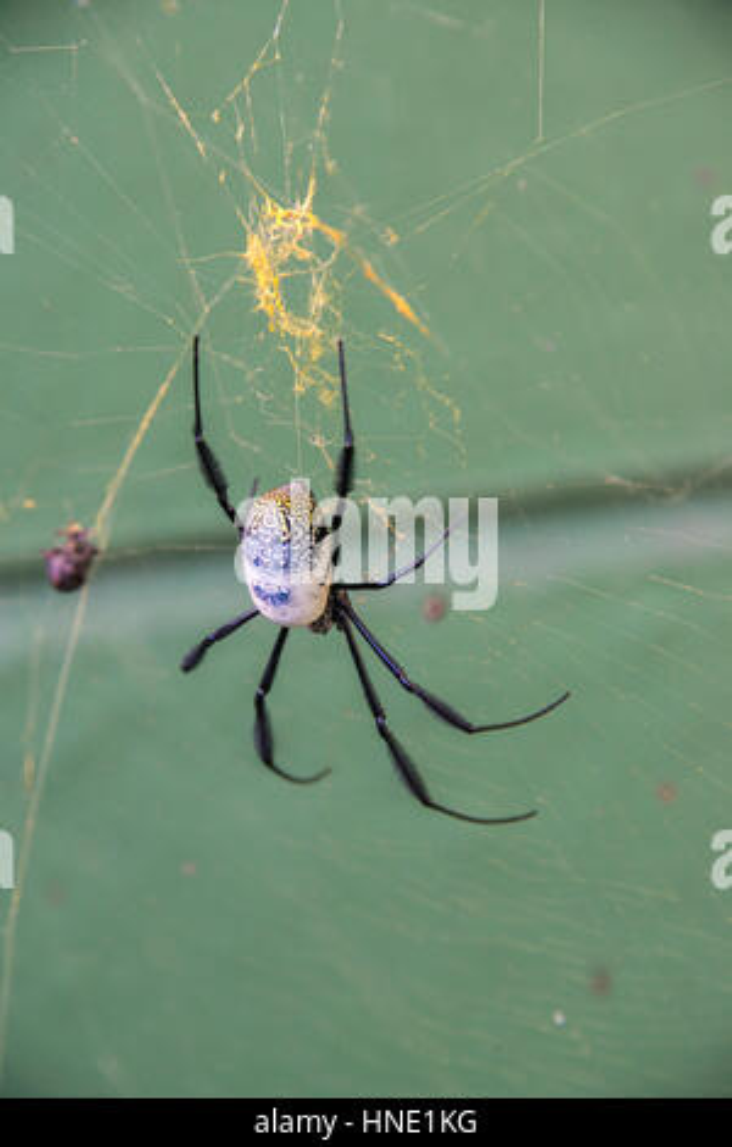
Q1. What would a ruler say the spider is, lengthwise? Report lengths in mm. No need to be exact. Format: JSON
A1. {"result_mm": 85}

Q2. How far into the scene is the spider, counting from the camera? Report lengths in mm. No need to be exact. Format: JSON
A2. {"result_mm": 211}

